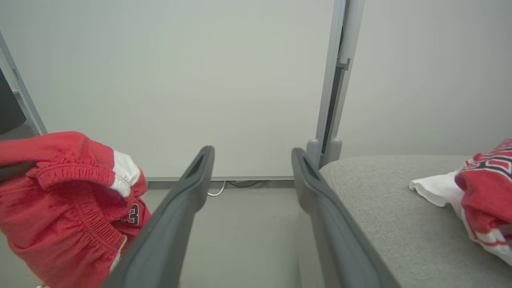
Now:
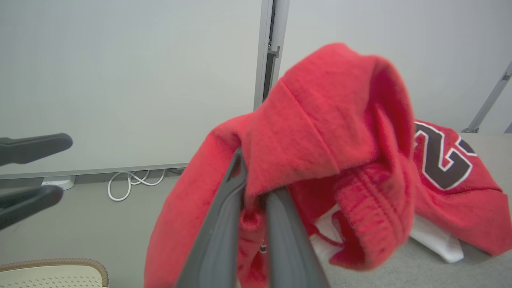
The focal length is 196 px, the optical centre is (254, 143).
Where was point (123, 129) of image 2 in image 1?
[192, 142]
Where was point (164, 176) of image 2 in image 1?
[224, 187]
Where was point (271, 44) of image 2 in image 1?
[340, 57]
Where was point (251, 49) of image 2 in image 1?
[319, 64]
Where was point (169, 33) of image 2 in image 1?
[240, 53]
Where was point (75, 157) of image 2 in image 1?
[151, 165]
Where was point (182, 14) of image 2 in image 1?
[253, 34]
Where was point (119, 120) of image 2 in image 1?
[190, 133]
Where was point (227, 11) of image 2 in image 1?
[296, 28]
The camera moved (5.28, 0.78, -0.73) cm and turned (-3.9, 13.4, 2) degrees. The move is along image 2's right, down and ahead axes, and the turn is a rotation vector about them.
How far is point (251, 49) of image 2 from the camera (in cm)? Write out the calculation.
In image 1: (319, 64)
Lens distortion: small
Corrected for the turn = (319, 64) rotated by (3.9, -13.4, -2) degrees = (269, 51)
Shift in x = 269 − 251 = 18 px
Pixels from centre = 269 − 254 = 15 px
Depth = (focal length × move right − pixels from centre × move ahead) ÷ shift = (196 × 5.28 − 15 × (-0.73)) ÷ 18 = (1034.88 − (-10.95)) ÷ 18 = 1045.83 ÷ 18 = 58.1 cm
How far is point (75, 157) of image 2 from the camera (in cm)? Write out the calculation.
In image 1: (151, 165)
Lens distortion: too large to triangulate
Depth ≈ 63.8 cm
